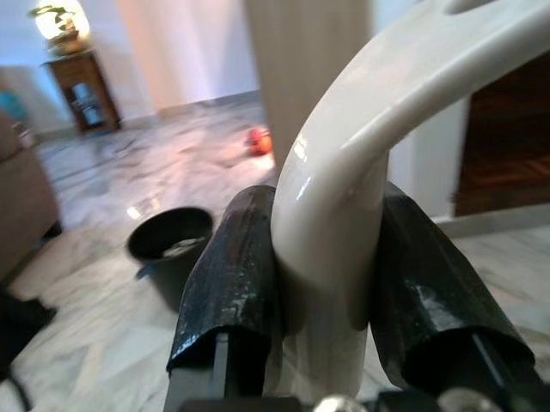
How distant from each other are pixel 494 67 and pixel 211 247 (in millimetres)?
61

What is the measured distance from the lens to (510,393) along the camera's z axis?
64 mm

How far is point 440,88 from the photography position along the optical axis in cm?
6.6

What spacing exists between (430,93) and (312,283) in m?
0.043

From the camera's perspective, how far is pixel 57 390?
0.988 metres

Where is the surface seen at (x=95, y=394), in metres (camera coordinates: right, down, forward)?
(-0.495, 0.533, 0.954)

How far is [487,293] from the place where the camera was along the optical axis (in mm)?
70

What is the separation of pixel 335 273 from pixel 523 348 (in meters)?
0.046

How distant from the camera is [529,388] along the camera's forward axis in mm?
66

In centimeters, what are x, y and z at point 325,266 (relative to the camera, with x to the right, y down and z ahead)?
(0.9, 1.1, 6.1)

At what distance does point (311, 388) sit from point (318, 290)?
1.50 inches

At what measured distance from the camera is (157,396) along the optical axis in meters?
0.919

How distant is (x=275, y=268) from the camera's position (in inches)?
2.59

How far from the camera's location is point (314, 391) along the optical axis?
88 millimetres

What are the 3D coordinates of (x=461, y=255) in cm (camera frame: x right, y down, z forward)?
(3.5, 1.0, 6.6)

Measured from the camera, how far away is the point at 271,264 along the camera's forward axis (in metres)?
0.064

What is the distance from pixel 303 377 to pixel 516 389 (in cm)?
4.3

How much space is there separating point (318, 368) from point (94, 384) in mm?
1142
